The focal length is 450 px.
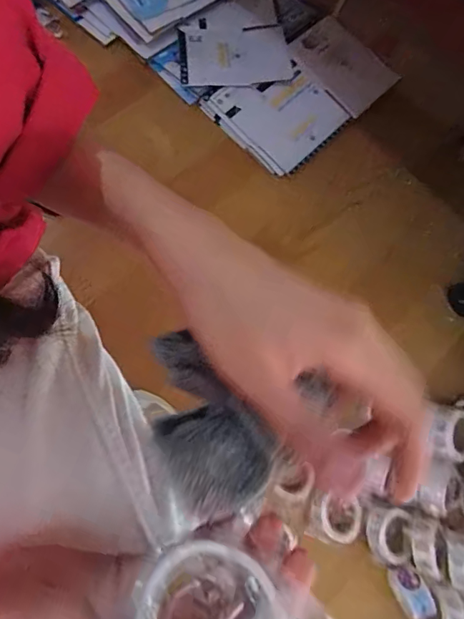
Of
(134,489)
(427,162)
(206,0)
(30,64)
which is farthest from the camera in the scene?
(427,162)

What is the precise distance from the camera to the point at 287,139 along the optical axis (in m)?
0.731

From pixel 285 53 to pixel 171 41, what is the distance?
21.1 centimetres

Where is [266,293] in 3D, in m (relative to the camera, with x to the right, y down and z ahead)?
(0.013, -0.009, 0.205)

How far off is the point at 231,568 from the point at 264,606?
0.016 metres

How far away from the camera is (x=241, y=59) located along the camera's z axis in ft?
2.500

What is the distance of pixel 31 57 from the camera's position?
0.210m

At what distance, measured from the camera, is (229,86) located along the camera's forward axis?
738 mm

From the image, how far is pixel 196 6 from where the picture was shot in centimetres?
74.5

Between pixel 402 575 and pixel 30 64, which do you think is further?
pixel 402 575

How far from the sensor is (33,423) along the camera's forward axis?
282mm

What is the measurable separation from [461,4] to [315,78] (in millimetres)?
227

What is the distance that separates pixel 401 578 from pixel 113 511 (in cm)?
48.5

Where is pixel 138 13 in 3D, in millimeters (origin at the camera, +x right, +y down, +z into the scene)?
(-168, -529, 712)

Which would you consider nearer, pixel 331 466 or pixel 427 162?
pixel 331 466

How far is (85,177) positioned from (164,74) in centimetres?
62.1

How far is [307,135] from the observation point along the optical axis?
2.438ft

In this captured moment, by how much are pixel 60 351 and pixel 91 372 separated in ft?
0.087

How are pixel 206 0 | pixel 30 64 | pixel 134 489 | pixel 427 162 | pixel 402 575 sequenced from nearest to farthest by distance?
pixel 30 64
pixel 134 489
pixel 402 575
pixel 206 0
pixel 427 162

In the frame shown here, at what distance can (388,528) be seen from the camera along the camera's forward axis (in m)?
0.642

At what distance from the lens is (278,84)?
2.477 ft

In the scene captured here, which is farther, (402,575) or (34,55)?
(402,575)

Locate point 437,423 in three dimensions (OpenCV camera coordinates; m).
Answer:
(0.246, 0.131, 0.627)
